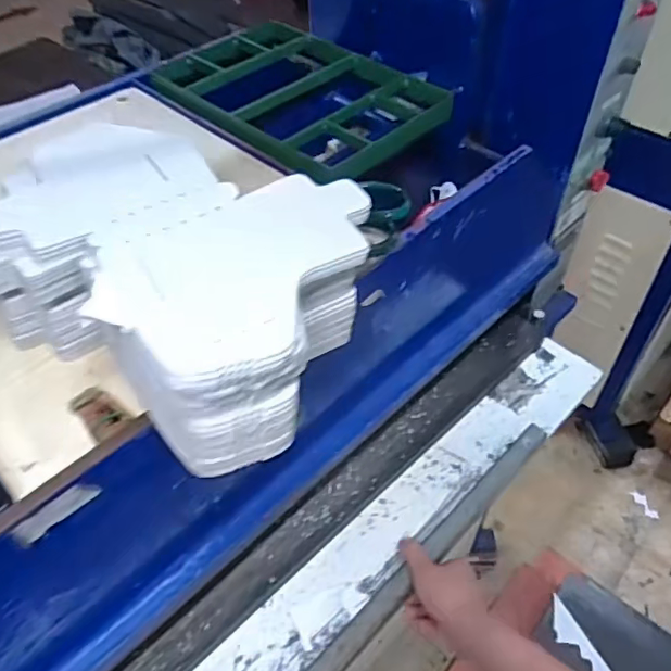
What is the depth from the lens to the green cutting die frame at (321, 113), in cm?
71.6
